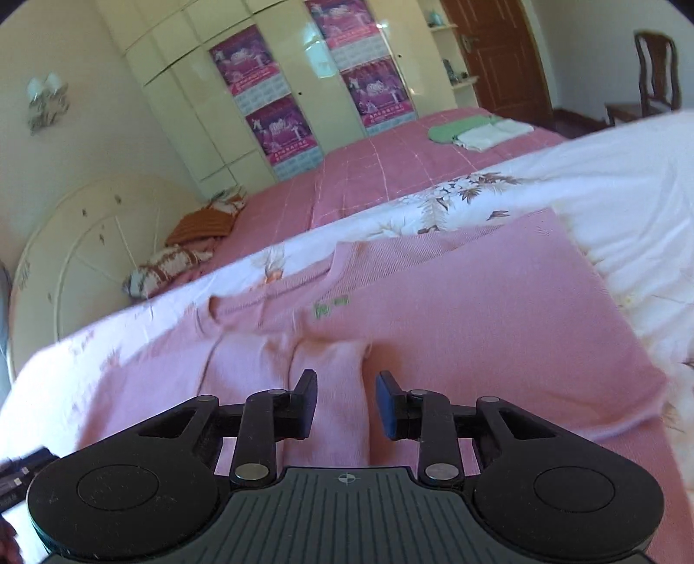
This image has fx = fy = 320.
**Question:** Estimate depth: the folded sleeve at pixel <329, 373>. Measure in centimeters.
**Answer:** 20.0

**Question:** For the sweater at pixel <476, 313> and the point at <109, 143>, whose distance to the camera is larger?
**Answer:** point at <109, 143>

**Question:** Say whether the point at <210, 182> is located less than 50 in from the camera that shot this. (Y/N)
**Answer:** N

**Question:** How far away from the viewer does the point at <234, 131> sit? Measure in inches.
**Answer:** 78.2

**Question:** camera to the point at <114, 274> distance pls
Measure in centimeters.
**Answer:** 121.3

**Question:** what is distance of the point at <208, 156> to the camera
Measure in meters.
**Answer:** 2.072

